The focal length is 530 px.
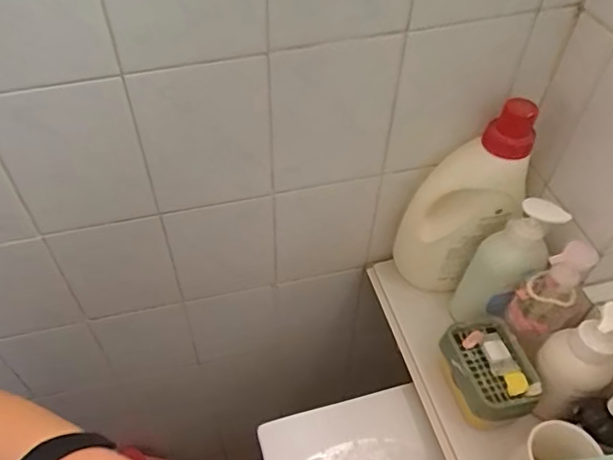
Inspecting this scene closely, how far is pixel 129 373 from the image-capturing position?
0.905 meters

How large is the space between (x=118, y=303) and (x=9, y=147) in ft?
1.012

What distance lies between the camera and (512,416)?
0.640 m

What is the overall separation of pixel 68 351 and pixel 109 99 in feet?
1.542

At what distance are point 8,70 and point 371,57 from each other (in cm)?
37.1

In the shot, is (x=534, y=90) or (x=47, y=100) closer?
(x=47, y=100)

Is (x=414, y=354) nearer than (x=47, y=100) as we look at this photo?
No

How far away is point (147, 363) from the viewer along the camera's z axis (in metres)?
0.906

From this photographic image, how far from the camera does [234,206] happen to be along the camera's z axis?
699mm

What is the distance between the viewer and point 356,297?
91.3 cm

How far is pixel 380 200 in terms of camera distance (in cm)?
76.0

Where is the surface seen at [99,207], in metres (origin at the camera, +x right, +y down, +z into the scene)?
(-0.252, -0.027, 0.635)

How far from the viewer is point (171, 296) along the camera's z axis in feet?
2.641

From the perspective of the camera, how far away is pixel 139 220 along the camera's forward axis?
26.36 inches

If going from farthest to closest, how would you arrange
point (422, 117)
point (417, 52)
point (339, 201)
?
point (339, 201)
point (422, 117)
point (417, 52)

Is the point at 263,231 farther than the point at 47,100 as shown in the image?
Yes

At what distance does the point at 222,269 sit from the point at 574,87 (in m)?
0.506

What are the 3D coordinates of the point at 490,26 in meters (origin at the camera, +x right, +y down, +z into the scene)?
(0.197, -0.219, 0.609)

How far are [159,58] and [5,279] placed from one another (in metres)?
0.380

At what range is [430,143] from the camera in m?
0.704

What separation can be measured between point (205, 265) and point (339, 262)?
0.210 m

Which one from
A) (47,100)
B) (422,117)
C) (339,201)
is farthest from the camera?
(339,201)

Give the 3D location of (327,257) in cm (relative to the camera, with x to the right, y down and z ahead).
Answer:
(3.1, 4.3, 82.6)
